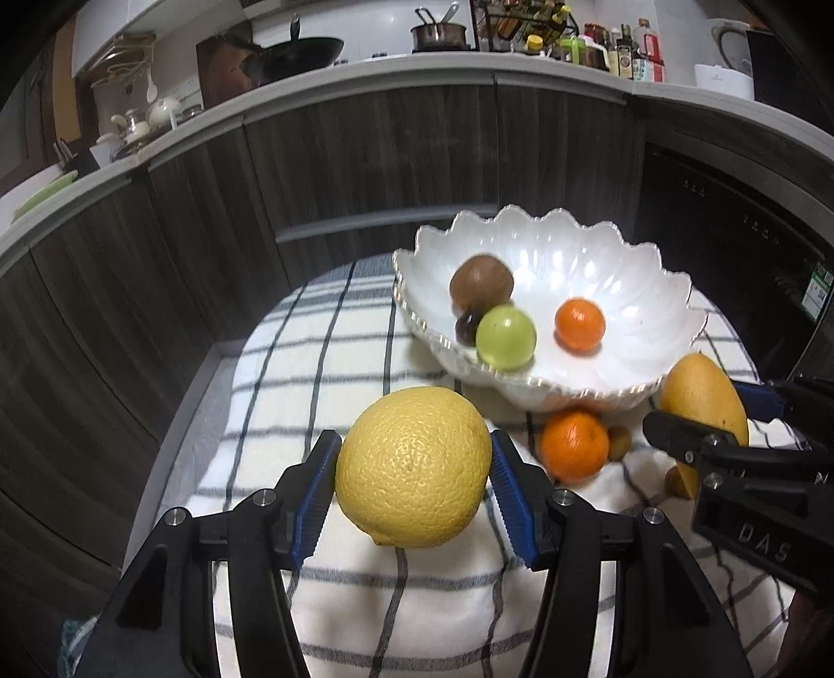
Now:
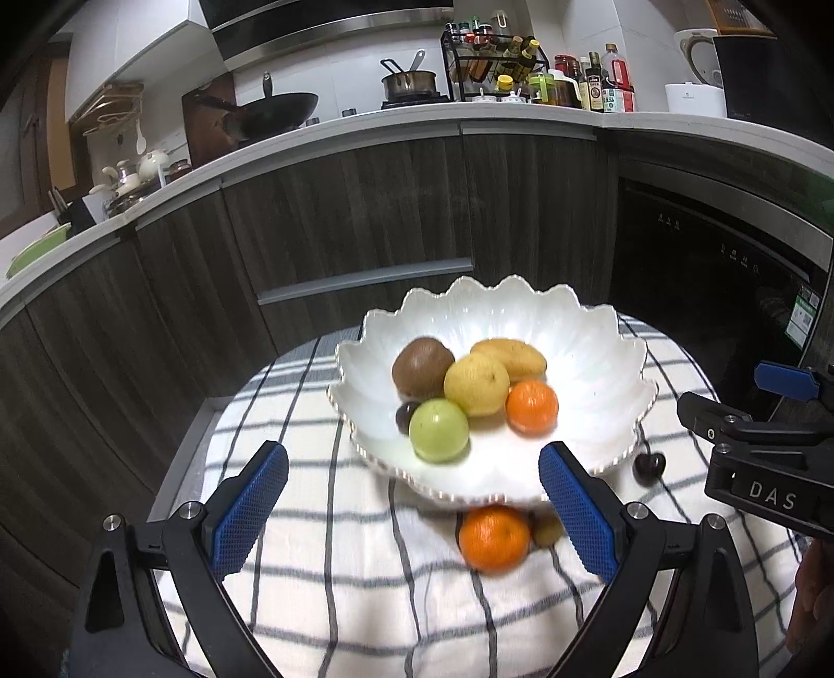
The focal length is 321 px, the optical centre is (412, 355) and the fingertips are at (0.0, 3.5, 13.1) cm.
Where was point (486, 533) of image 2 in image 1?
[572, 435]
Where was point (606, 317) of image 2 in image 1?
[650, 254]
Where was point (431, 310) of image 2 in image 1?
[481, 233]
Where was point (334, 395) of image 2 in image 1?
[402, 294]
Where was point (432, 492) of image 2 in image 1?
[530, 381]
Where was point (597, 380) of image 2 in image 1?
[642, 310]
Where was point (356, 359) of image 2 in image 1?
[413, 269]
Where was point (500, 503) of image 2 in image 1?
[587, 400]
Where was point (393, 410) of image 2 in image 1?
[450, 323]
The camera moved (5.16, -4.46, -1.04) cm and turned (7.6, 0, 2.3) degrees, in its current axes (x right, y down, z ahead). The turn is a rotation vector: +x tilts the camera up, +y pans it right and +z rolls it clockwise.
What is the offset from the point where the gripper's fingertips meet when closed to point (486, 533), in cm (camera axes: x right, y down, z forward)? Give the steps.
Same point in image 1: (572, 435)
Lens distortion: too large to triangulate
Estimated depth ~ 17.0 cm
Right of the camera ~ 4.5 cm
Down from the camera ~ 10.8 cm
From the fingertips = (right, down, depth) - fingertips = (4.5, 10.8, 17.0) - (0.0, 3.5, 13.1) = (4.5, 7.3, 3.9) cm
Between the fingers? no
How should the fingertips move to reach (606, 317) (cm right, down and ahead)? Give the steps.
Same point in image 1: (650, 254)
Lens distortion: too large to triangulate
Estimated depth ~ 28.7 cm
Right of the camera ~ 20.1 cm
Down from the camera ~ -3.9 cm
From the fingertips = (right, down, depth) - fingertips = (20.1, -3.9, 28.7) - (0.0, 3.5, 13.1) = (20.1, -7.4, 15.6) cm
Between the fingers? no
